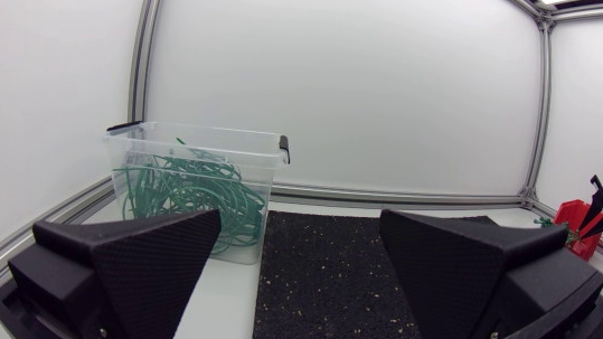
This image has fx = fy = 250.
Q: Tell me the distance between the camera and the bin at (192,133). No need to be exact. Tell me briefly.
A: It's roughly 18 inches from the lens.
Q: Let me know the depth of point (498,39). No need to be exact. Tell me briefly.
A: Point (498,39) sits about 22 inches away.
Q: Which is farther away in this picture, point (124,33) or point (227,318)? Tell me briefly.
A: Point (124,33) is more distant.
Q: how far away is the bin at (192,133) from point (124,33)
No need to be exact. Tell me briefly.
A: My estimate is 13 inches.
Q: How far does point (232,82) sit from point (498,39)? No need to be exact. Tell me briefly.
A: Around 34 inches, point to point.
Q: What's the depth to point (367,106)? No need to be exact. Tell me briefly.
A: Roughly 24 inches from the viewpoint.
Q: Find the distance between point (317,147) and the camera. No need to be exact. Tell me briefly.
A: Looks like 25 inches.
